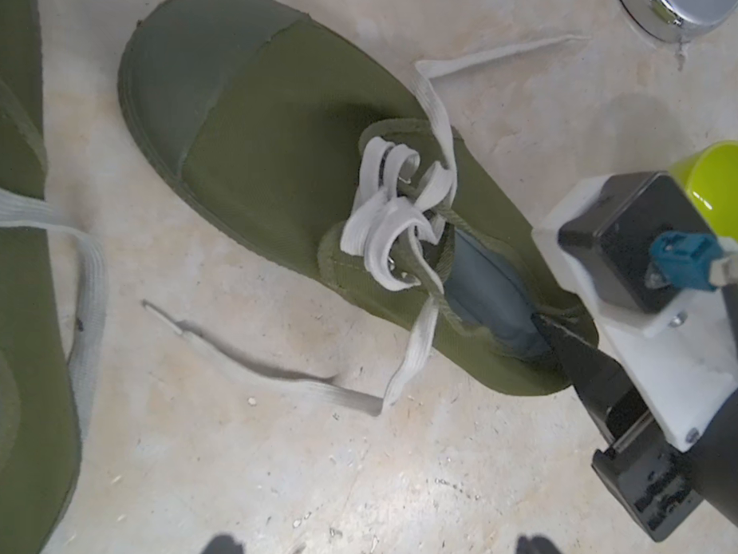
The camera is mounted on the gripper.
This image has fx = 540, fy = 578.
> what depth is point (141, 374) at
Point (141, 374) lies at roughly 23.7 cm from the camera.
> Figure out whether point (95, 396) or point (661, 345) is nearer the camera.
The nearer to the camera, of point (661, 345) and point (95, 396), is point (661, 345).
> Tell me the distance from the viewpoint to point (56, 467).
The range from the camera to point (56, 467) is 18.1 cm.
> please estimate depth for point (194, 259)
The camera's distance to point (194, 259) comes out to 24.4 cm.
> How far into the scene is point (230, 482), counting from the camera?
Along the camera's viewing axis, point (230, 482) is 25.7 cm out.
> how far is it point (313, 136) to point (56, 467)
The actual distance between point (313, 136) and point (56, 467) is close to 14.7 cm.
